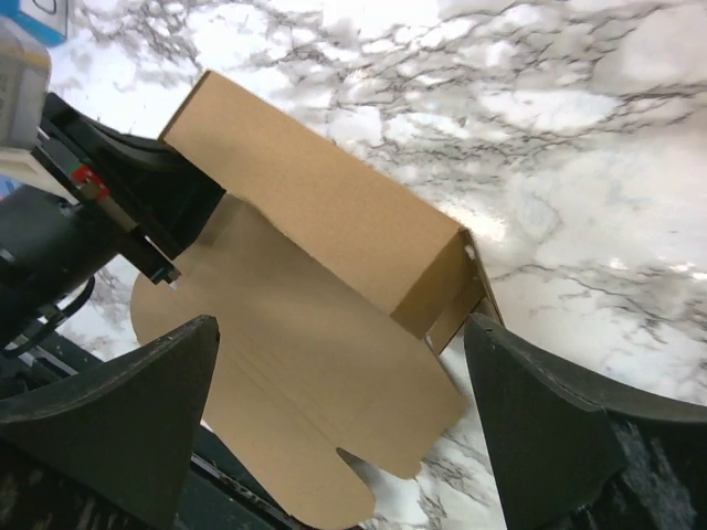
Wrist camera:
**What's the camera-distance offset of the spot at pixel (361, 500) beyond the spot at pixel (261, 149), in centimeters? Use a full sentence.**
The depth of the spot at pixel (361, 500) minus the depth of the spot at pixel (261, 149) comes out to 4.8 cm.

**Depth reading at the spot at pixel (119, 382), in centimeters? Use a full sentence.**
The photo places the spot at pixel (119, 382) at a depth of 8.9 cm.

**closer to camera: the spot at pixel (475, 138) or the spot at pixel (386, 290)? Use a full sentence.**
Between the spot at pixel (475, 138) and the spot at pixel (386, 290), the one more in the foreground is the spot at pixel (386, 290).

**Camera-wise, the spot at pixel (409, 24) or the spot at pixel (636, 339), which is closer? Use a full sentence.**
Comparing the spot at pixel (409, 24) and the spot at pixel (636, 339), the smaller distance from the camera belongs to the spot at pixel (636, 339).

